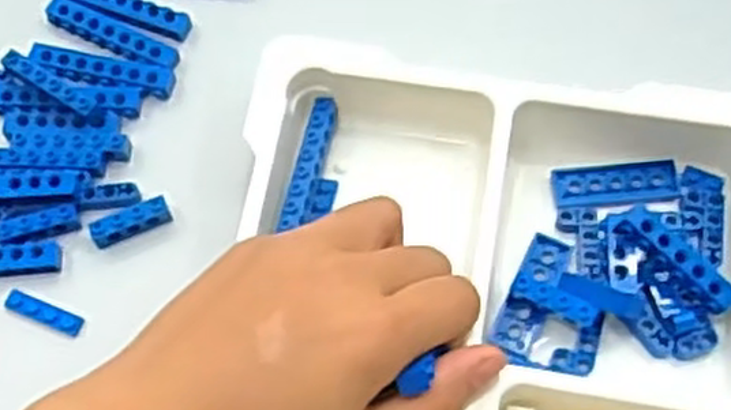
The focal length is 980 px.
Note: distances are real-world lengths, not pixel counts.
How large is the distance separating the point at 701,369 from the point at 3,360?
0.846 ft

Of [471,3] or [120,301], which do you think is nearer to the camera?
[120,301]

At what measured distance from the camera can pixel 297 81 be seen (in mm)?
379

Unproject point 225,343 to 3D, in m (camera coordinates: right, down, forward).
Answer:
(-0.042, 0.042, 0.291)

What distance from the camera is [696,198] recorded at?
0.377 meters

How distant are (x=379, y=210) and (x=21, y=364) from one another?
14.8cm

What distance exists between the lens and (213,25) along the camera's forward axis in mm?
424

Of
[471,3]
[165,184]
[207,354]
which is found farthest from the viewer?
[471,3]

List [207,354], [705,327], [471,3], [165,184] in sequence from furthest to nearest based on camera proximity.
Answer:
1. [471,3]
2. [165,184]
3. [705,327]
4. [207,354]

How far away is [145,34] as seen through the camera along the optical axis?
16.37 inches

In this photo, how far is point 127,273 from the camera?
0.378 m

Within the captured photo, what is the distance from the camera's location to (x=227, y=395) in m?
0.289

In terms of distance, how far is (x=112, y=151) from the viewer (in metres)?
0.394

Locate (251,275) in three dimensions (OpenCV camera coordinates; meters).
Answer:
(-0.035, 0.022, 0.302)

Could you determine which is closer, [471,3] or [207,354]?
[207,354]

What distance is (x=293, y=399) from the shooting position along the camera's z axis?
0.960 ft

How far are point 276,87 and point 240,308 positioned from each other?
0.362 feet

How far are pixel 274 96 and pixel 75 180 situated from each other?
3.44 inches

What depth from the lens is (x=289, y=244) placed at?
311 millimetres

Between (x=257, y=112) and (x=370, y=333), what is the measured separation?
114mm

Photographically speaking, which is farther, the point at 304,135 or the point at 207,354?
the point at 304,135

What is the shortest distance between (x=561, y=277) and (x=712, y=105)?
8.4 cm

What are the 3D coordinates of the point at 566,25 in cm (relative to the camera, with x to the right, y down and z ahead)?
(8.8, -7.9, 43.2)
